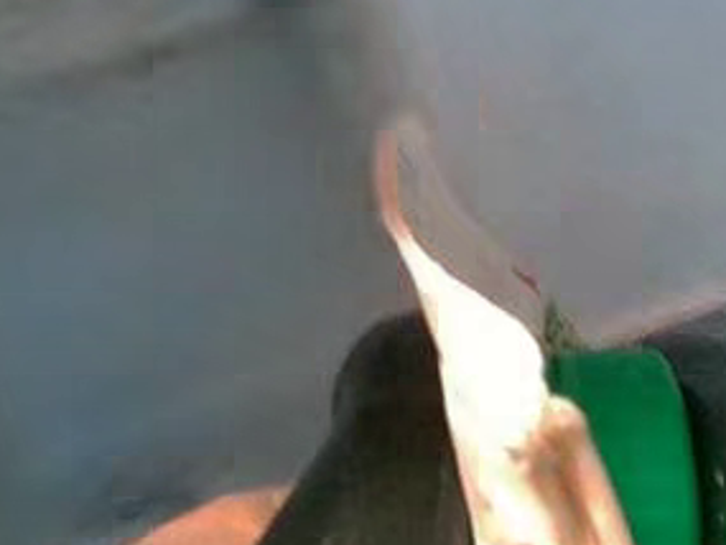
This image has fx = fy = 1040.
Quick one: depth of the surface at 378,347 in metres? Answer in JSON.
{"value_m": 0.078}
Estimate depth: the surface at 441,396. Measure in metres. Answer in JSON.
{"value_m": 0.069}
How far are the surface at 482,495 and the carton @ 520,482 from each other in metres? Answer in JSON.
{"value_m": 0.003}
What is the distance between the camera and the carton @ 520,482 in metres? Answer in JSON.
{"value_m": 0.061}
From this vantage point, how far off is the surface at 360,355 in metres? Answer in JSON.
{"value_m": 0.080}
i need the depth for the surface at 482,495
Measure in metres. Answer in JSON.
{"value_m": 0.062}
